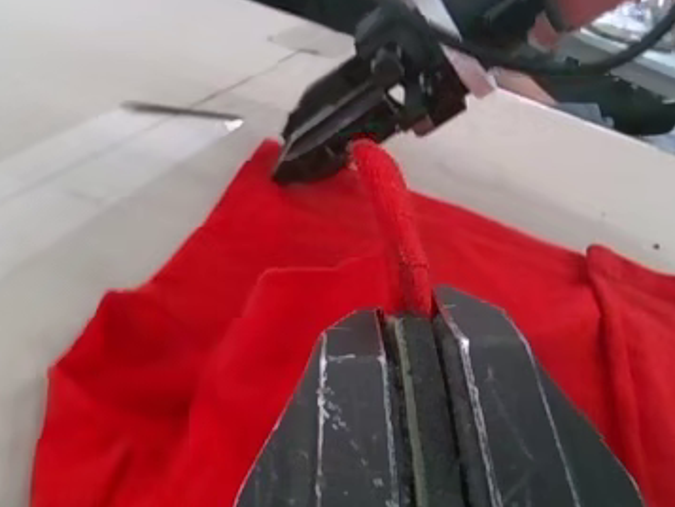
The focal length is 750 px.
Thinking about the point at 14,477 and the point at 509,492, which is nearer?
the point at 509,492

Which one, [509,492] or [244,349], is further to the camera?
[244,349]

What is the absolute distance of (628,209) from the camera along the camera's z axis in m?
0.474

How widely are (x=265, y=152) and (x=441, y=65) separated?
0.357 feet

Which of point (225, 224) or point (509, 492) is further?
point (225, 224)

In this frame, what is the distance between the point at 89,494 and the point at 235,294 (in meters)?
0.109

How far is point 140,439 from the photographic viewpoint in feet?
0.674

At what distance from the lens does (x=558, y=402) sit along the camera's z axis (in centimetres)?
6.8

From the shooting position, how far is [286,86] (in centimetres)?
51.4

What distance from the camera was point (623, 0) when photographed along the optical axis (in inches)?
13.07

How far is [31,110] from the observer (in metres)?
0.383

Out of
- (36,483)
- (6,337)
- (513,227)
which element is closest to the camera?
(36,483)

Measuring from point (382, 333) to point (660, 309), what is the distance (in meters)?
0.305

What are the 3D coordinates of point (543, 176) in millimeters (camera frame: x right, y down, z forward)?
(133, -49, 482)

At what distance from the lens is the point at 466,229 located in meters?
0.373

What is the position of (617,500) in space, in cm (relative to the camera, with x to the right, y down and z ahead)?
(2.3, 2.0, 6.0)

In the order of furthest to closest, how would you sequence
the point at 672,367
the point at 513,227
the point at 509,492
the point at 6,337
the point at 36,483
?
the point at 513,227, the point at 672,367, the point at 6,337, the point at 36,483, the point at 509,492

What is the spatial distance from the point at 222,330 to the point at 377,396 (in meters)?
0.190

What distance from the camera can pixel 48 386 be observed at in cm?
21.5

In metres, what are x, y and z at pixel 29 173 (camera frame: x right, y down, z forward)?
(-0.135, -0.035, 0.327)

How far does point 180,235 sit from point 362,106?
4.22 inches

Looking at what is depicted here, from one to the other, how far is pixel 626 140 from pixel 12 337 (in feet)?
1.716

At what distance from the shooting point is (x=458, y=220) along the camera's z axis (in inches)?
14.95
